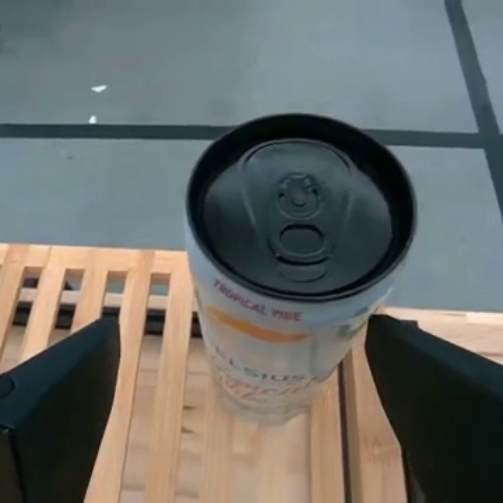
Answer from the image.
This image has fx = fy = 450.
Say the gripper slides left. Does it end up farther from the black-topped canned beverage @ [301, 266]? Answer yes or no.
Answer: yes
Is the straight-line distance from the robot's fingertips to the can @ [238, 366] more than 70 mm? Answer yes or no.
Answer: no
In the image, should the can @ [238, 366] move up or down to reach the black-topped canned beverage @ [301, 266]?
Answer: up
